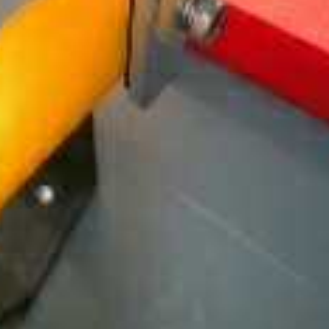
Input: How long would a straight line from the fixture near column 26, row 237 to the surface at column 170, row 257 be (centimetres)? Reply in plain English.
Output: Measured point to point, the fixture near column 26, row 237 and the surface at column 170, row 257 are 9.7 cm apart.
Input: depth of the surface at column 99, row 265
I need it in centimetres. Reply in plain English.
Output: The depth of the surface at column 99, row 265 is 29.4 cm.
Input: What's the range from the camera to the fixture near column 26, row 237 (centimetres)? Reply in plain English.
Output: Looking through the camera, the fixture near column 26, row 237 is about 28.9 cm away.
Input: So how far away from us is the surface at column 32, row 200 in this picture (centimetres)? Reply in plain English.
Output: The surface at column 32, row 200 sits 29.9 cm from the camera.
